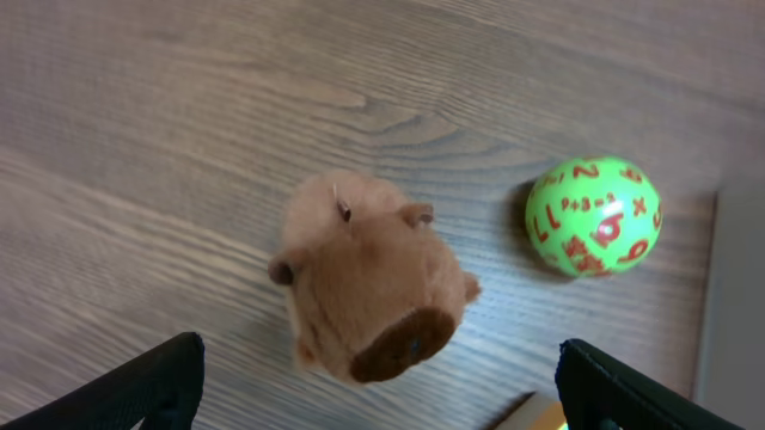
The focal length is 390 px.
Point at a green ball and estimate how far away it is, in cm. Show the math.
Pixel: (593, 207)
Opposite edges: (594, 158), (594, 275)
Size in pixels = 275 - 158 = 117 px
Actual size ≈ 5.9 cm
Distance = focal length * actual size / size in pixels = 390 * 5.9 / 117 = 19.7 cm
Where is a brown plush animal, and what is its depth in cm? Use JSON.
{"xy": [380, 292], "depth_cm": 12.9}
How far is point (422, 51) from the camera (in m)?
0.279
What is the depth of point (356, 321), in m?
0.127
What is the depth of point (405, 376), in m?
0.220
